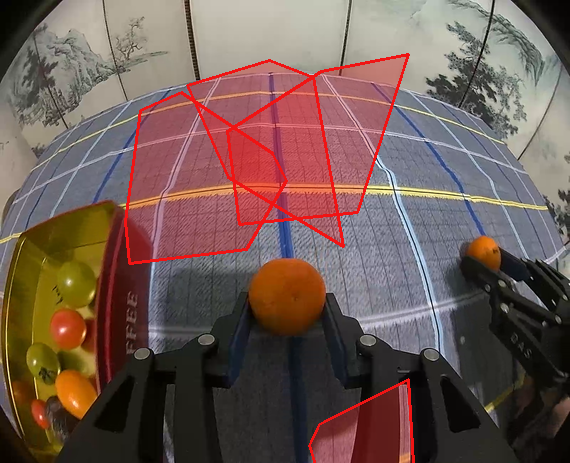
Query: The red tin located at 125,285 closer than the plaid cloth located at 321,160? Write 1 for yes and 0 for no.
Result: 1
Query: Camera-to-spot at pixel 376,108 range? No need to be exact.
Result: 11 in
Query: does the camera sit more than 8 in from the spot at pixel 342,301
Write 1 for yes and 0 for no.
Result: 0
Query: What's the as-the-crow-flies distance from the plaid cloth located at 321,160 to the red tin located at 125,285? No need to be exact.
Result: 7 in
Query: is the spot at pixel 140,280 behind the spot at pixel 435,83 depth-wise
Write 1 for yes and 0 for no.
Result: 0
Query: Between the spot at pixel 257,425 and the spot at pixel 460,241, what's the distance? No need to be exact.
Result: 9 in
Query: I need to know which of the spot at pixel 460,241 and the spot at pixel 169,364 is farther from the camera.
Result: the spot at pixel 460,241
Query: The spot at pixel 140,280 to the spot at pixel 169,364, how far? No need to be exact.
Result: 3 in
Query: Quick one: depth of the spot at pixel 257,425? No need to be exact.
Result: 4 in
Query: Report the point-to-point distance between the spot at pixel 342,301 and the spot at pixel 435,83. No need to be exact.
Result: 34 in
